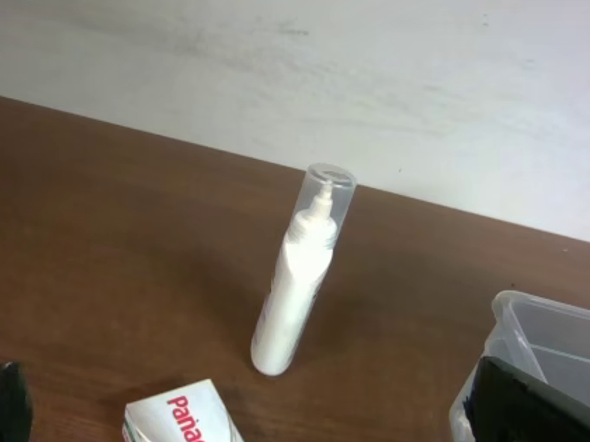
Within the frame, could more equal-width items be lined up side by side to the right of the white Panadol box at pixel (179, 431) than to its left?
Yes
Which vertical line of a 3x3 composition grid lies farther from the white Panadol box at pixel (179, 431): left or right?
Right
